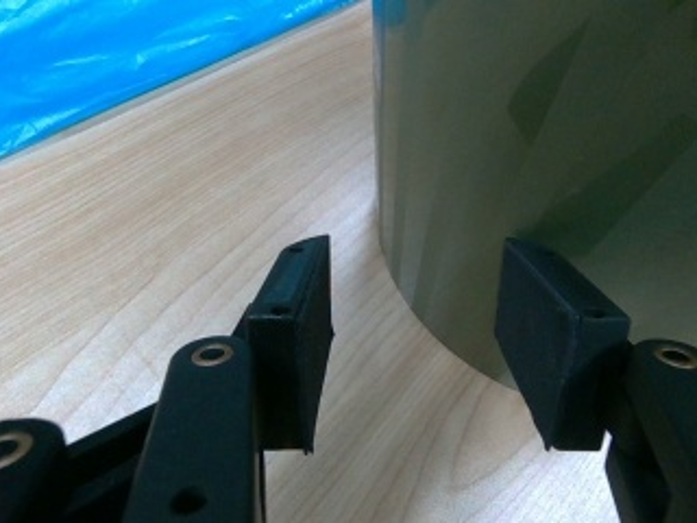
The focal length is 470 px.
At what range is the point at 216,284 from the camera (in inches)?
7.43

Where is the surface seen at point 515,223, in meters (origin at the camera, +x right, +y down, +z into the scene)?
(0.034, -0.008, 0.096)

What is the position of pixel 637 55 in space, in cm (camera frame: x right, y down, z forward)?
(4.5, -3.2, 7.2)

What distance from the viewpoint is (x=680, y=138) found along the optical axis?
75mm

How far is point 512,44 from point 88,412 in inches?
6.62

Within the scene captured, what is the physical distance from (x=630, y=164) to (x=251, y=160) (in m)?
0.170

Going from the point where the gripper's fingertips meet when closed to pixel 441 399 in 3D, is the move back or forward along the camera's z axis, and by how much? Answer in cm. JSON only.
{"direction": "forward", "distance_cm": 5.5}

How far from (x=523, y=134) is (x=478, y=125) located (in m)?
0.011

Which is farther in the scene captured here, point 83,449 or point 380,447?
point 380,447

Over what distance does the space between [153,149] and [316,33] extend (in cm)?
11.7

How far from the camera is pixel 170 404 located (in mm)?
63

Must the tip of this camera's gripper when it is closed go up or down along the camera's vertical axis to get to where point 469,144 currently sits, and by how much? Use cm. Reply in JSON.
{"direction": "up", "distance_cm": 3.4}

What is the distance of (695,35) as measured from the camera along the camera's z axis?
65mm

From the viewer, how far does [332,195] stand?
0.213 meters

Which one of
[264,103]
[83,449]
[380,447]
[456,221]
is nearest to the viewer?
[83,449]

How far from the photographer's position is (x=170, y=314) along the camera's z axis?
0.597 ft

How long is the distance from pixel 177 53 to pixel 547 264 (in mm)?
239

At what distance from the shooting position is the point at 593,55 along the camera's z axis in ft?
0.247

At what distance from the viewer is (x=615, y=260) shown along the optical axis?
0.085 meters

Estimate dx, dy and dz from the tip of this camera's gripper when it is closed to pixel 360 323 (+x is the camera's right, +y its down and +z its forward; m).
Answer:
(-0.011, 0.016, 0.069)

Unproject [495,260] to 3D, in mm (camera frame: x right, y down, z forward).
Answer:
(35, 0, 112)

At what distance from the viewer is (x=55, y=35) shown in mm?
257

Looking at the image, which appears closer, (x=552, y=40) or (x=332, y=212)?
(x=552, y=40)

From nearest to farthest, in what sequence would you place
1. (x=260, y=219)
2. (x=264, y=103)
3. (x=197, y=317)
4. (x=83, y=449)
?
1. (x=83, y=449)
2. (x=197, y=317)
3. (x=260, y=219)
4. (x=264, y=103)

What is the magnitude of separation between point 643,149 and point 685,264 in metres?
0.027

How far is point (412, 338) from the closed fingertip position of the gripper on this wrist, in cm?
7.1

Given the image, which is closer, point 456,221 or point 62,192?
point 456,221
